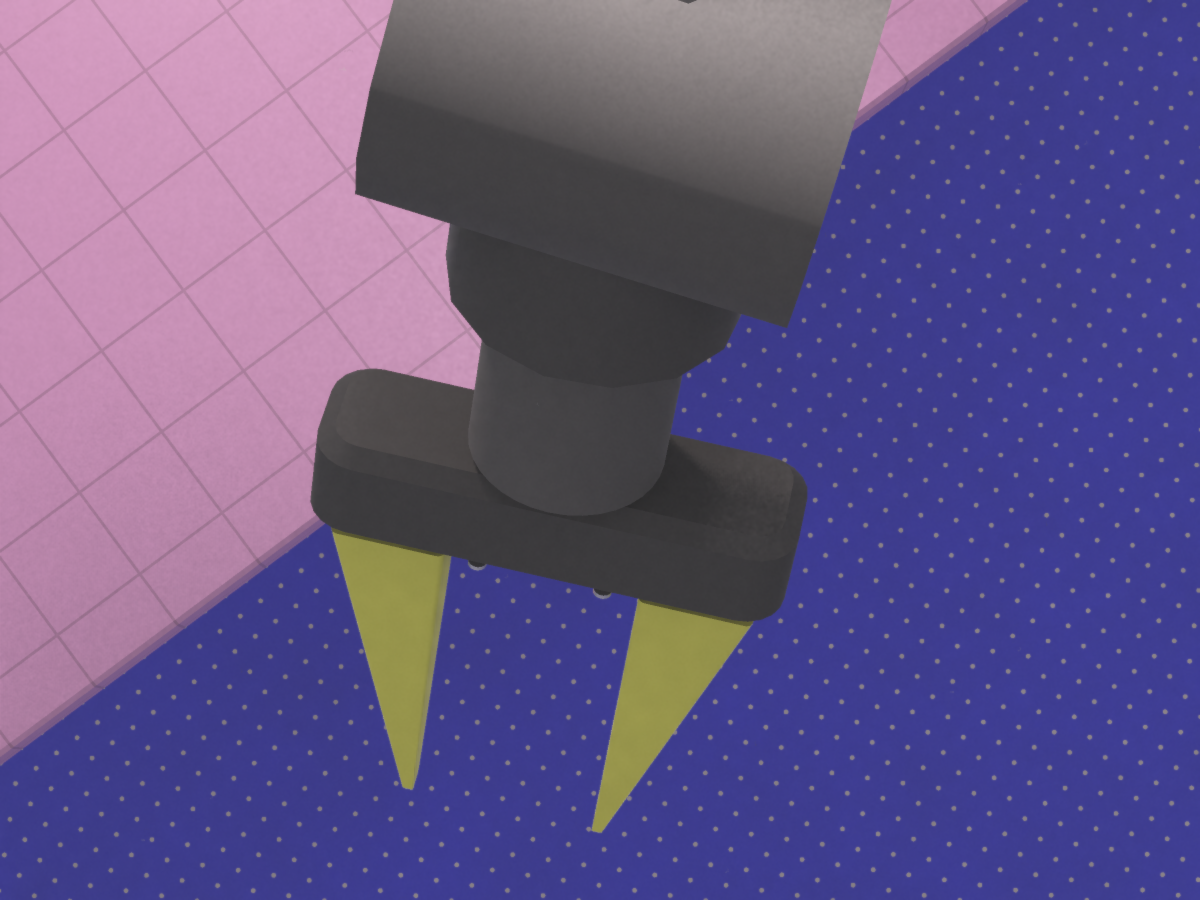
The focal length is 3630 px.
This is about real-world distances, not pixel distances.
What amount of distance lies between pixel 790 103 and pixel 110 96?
668 millimetres

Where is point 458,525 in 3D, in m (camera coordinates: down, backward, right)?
(0.020, -0.947, -0.037)

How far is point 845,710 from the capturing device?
2.07m

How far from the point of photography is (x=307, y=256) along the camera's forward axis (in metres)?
1.42

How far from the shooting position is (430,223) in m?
1.43

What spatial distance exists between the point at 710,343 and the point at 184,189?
57.6 cm

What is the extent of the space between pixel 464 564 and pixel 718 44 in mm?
1280

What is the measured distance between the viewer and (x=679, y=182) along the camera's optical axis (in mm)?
814

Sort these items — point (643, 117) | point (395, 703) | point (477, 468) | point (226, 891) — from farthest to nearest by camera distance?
point (226, 891) > point (395, 703) > point (477, 468) > point (643, 117)

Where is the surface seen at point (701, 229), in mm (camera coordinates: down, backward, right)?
(-50, -822, 23)

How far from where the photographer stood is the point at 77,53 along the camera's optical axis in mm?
1430

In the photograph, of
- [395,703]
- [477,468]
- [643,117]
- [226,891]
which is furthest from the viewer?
[226,891]

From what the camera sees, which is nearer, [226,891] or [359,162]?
[359,162]

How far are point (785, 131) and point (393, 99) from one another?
3.48 inches

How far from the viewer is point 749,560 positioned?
93.6 cm

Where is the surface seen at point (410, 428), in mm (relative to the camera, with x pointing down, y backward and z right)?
(-6, -947, -49)

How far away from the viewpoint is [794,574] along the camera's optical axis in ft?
6.81

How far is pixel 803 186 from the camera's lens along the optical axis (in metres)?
0.81

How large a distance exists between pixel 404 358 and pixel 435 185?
58.9 centimetres

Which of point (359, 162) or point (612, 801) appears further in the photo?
point (612, 801)

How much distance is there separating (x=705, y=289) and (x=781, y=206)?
38 mm

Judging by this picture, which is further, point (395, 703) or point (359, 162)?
point (395, 703)

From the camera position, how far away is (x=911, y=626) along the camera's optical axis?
2.07m
